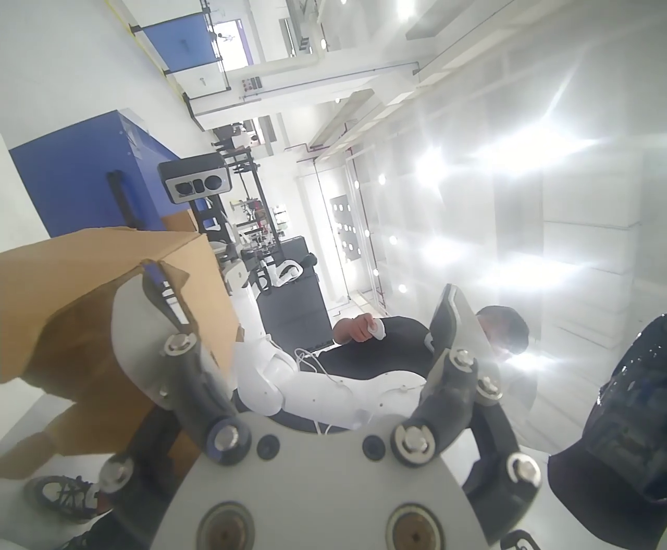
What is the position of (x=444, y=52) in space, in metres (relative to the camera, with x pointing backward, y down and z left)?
(-4.371, -4.155, -2.257)

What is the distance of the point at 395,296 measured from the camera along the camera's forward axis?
791.0 centimetres

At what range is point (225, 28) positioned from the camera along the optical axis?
443.4 cm

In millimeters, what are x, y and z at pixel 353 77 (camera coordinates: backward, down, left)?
(-5121, -4170, -615)

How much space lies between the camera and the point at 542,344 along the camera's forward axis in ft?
15.81

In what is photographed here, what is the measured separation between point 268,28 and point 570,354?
345.79 inches

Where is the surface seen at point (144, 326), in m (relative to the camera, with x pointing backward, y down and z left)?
(-0.084, 0.018, 0.062)

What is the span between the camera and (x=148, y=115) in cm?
289.3

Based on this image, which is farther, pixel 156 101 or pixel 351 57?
pixel 351 57

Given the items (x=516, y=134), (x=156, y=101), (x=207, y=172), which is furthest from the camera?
(x=516, y=134)

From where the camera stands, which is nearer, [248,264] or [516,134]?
[248,264]

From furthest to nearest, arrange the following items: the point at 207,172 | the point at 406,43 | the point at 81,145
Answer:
the point at 406,43 → the point at 81,145 → the point at 207,172

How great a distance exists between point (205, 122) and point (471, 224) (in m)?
6.29

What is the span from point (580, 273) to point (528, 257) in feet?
2.95

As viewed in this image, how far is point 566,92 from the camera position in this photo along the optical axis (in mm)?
3427

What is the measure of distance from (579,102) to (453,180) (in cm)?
248.6

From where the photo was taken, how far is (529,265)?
4.72m

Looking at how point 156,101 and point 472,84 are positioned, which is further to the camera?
point 472,84

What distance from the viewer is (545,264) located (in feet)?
14.68

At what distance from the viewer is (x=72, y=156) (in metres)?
0.51

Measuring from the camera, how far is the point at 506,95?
13.849 ft

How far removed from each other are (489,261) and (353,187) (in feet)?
14.65

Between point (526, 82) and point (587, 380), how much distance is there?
5251mm
